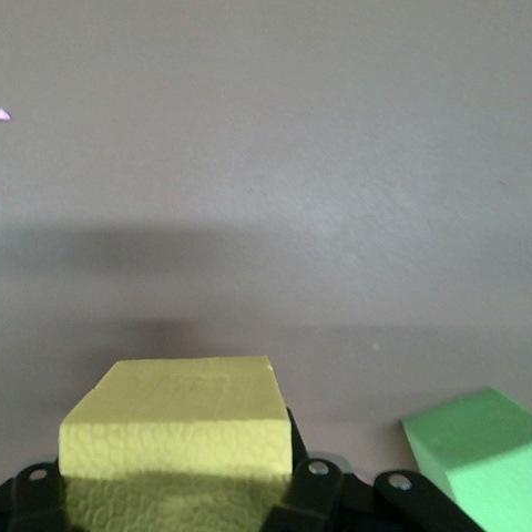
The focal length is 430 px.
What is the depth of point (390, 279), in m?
0.26
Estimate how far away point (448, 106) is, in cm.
25.0
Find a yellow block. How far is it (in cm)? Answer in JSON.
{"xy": [177, 443], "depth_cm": 11.2}
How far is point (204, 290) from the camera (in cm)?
26.8
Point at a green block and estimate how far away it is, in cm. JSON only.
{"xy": [495, 457], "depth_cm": 21.6}
